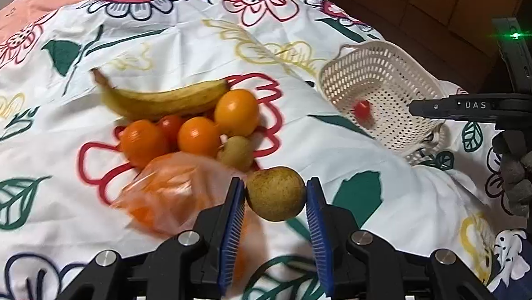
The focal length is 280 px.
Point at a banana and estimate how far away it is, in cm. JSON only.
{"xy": [194, 99], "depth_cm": 24.4}
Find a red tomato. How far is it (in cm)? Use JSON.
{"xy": [169, 123], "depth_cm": 22.9}
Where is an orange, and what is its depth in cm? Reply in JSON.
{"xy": [236, 109], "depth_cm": 22.2}
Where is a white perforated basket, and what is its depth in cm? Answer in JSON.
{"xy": [377, 72], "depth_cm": 42.7}
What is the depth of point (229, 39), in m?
0.34
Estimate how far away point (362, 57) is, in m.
0.40
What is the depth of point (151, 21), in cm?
43.5
